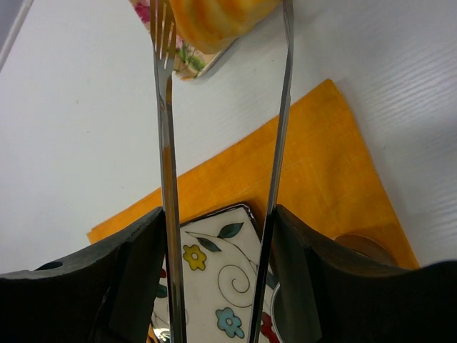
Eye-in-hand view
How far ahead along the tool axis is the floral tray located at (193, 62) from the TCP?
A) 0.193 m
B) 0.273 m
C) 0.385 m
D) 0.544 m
A) 0.193 m
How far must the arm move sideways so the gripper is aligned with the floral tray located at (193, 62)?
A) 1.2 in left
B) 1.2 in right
A) 1.2 in left
